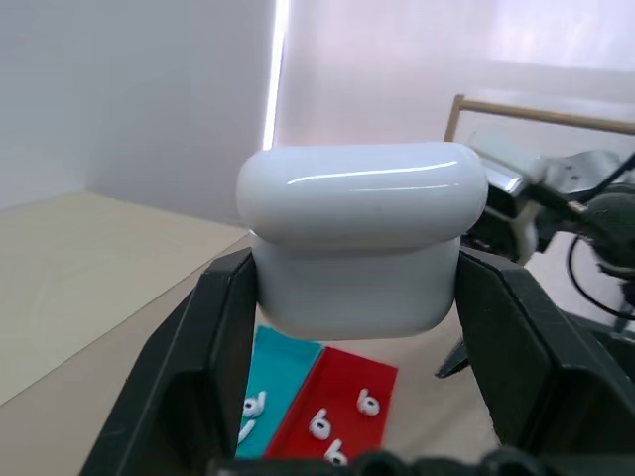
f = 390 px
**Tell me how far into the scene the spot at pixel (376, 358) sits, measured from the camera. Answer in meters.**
0.403 m

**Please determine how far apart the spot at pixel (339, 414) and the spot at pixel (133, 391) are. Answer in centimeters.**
30.5 cm

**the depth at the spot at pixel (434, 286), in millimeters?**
92 mm

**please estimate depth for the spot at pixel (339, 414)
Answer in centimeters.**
33.4 cm

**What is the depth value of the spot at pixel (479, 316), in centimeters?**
8.5 cm

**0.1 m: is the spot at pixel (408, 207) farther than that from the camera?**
no

